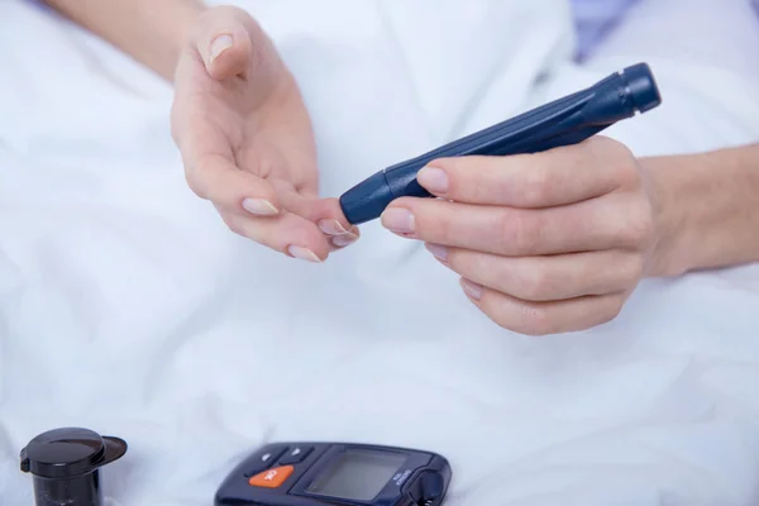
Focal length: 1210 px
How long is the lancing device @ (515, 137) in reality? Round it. around 5 inches
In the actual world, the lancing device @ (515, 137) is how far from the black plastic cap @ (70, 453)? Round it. around 7 inches
